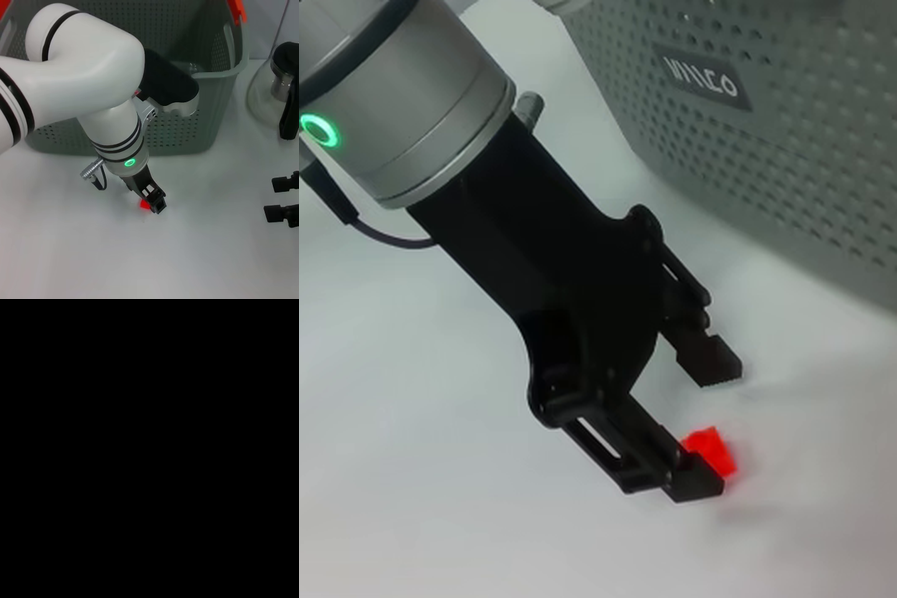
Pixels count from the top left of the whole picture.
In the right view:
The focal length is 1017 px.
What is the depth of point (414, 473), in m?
0.458
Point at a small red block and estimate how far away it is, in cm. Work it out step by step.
Location: (707, 455)
Edges: (692, 431), (738, 470)
Size in the image = √((738 − 692)² + (470 − 431)²) = 60 px
Physical size ≈ 2.1 cm
Depth = focal length × physical size ÷ size in the image = 1017 × 2.1 ÷ 60 = 35.6 cm
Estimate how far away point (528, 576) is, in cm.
38.3
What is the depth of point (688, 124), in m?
0.430
